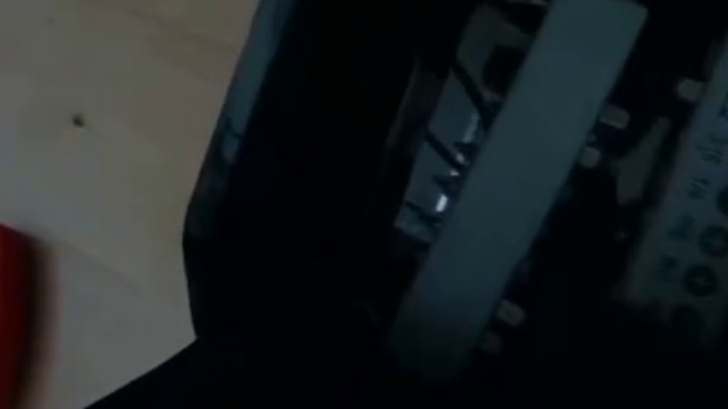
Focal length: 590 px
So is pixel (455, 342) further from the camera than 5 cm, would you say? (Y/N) Y.
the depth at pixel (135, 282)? 18.8 cm.
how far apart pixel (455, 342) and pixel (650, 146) 5.3 cm.
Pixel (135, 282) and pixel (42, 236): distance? 4.0 cm.
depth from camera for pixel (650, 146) 11.4 cm.
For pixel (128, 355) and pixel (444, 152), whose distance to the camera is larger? Pixel (128, 355).
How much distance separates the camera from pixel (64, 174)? 20.6 cm.
